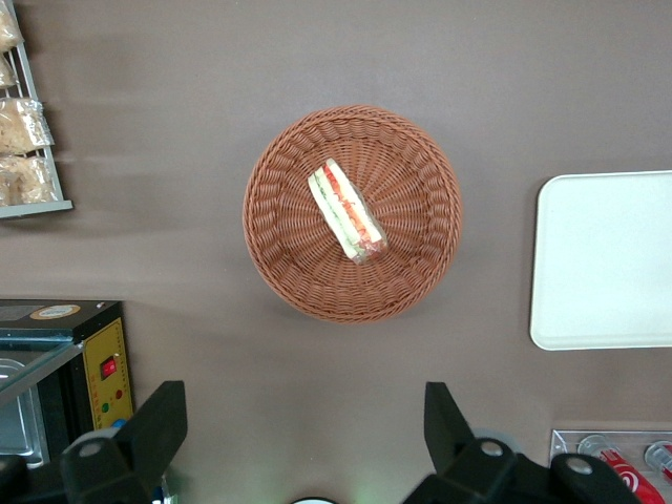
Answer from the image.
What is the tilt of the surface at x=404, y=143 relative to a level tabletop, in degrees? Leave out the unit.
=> 61
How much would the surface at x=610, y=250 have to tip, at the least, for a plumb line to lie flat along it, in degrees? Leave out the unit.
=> 90
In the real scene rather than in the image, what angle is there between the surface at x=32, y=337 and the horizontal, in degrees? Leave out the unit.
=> 26
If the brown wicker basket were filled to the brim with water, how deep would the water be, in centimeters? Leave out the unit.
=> 4.6
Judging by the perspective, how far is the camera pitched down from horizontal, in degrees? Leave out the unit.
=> 78
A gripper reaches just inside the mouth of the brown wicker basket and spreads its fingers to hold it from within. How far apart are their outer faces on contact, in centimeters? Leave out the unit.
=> 26.9
